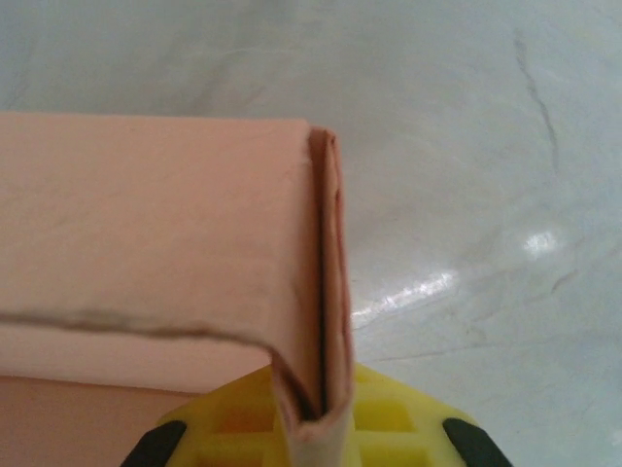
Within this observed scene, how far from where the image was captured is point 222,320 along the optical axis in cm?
12.0

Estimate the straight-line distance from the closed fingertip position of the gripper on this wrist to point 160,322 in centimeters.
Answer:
5.7

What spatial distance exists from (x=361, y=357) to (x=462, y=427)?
0.107 m

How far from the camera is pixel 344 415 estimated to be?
0.212 feet

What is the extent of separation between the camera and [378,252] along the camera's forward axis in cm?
14.4

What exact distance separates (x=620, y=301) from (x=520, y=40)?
0.103 m

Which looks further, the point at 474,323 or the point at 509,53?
the point at 474,323

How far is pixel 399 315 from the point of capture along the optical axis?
0.154 m

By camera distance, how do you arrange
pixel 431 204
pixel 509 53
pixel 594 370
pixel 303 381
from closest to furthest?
pixel 303 381
pixel 509 53
pixel 431 204
pixel 594 370

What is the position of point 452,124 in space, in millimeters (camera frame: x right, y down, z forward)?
(47, -36, 123)

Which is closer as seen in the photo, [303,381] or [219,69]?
[303,381]

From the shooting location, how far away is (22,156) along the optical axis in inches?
5.15

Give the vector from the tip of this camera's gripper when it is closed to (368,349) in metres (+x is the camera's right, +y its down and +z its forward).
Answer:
(0.025, 0.014, 0.070)

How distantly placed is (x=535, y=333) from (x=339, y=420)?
0.405ft

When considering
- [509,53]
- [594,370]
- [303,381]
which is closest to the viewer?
[303,381]

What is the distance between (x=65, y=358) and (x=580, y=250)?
0.184 meters

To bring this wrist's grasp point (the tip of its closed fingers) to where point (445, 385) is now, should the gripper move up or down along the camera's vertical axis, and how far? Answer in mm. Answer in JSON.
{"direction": "down", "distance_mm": 31}

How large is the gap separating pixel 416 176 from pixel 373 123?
24 mm

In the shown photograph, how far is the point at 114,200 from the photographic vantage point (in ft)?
0.407

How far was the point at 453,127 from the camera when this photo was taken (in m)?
0.124

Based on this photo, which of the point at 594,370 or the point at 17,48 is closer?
the point at 17,48

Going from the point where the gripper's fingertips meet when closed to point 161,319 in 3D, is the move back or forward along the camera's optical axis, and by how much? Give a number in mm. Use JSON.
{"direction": "forward", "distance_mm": 29}

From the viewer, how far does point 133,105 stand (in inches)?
5.20

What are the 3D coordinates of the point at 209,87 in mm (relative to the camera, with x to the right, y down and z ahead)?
(-32, -49, 127)

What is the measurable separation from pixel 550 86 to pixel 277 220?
0.094 metres

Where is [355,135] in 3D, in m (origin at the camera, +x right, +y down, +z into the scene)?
(0.016, -0.033, 0.128)

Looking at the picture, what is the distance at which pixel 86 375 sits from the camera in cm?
13.3
